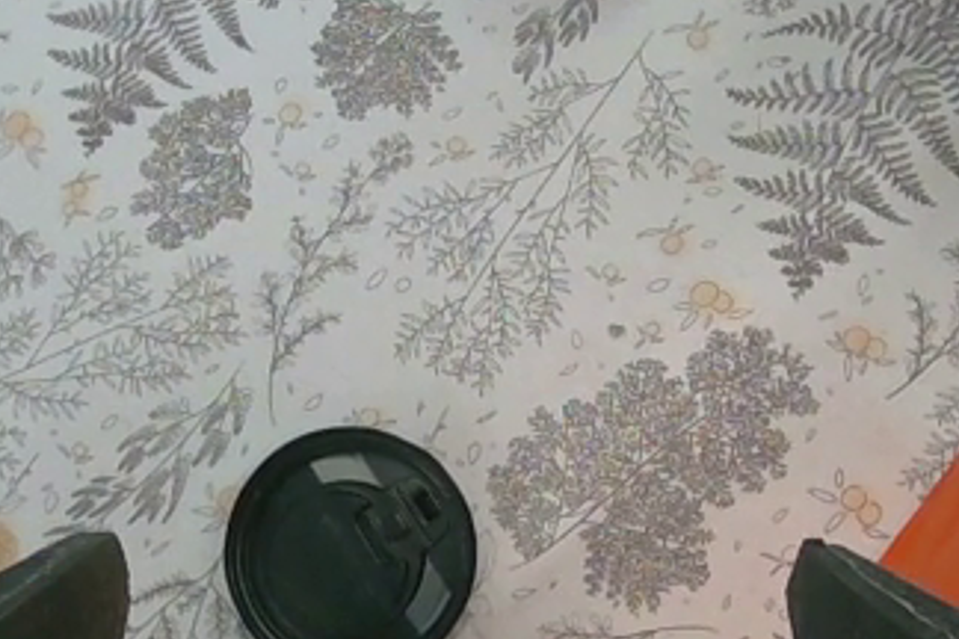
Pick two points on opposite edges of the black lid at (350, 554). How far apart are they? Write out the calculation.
Real size ≈ 9.2 cm
Edge pixels: (226, 554), (475, 554)
Apparent size = 475 - 226 = 249 px
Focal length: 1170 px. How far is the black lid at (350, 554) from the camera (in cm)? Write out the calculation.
Depth = focal length × real size / apparent size = 1170 × 9.2 / 249 = 43.2 cm
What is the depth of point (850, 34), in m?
0.47
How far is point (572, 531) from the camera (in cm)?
44.3
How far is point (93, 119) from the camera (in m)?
0.50
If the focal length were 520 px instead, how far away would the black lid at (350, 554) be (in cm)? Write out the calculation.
Depth = focal length × real size / apparent size = 520 × 9.2 / 249 = 19.2 cm
